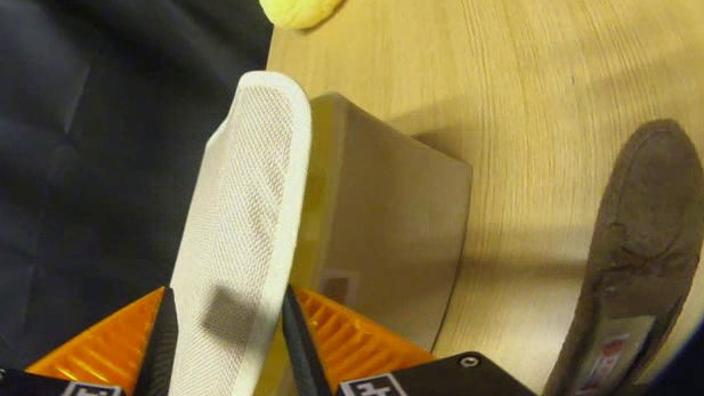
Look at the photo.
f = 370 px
what depth is pixel (127, 70) at
(in mm) No need to be exact. Digits only.
744
Can you tell how far pixel (244, 29) is from the camera? (in mm) No need to be exact. Digits only.
901
How far is the storage box seen at (387, 225) from where the picture was taken? (in mm) No need to be exact. Digits only.
237
